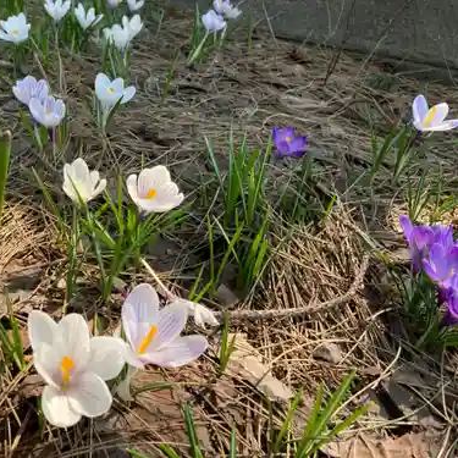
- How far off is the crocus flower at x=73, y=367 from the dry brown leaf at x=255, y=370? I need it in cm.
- Just about 16.3 cm.
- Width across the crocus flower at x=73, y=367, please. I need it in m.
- Probably around 0.062 m.
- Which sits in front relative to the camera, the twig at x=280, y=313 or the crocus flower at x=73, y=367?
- The crocus flower is in front.
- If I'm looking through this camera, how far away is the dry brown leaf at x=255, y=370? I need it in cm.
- Looks like 61.2 cm.
